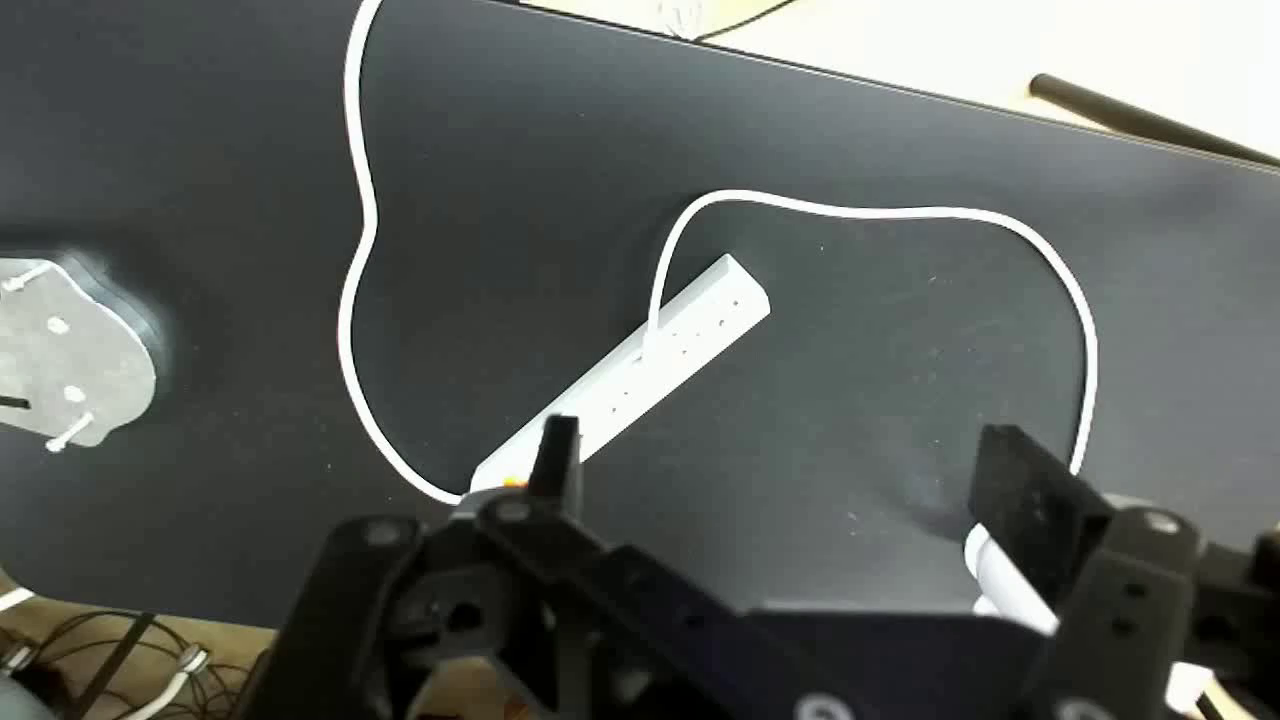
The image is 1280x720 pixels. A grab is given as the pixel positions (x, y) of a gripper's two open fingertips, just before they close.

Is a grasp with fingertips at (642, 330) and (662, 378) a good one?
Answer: No

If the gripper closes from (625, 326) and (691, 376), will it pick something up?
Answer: Yes

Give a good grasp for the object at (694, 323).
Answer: [[620, 325], [695, 378]]

